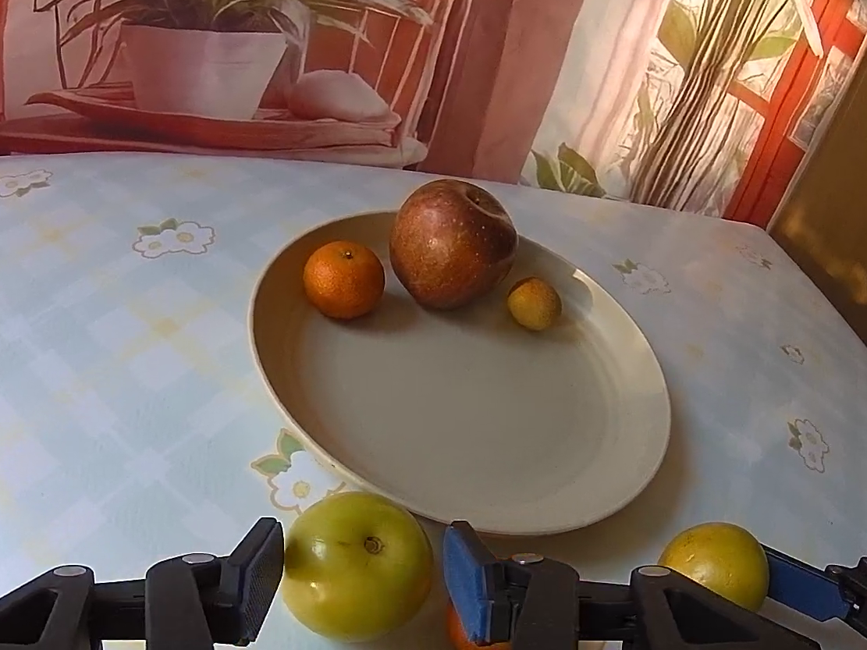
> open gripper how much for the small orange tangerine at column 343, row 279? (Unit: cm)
About 3.8 cm, judging by the image.
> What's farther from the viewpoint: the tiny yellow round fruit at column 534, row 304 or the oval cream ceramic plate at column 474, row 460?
The tiny yellow round fruit is further away.
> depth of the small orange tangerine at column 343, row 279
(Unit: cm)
Close to 25.8 cm.
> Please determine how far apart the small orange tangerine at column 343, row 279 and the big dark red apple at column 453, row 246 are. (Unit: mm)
Around 52 mm, point to point.
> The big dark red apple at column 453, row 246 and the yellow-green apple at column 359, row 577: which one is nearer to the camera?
That would be the yellow-green apple.
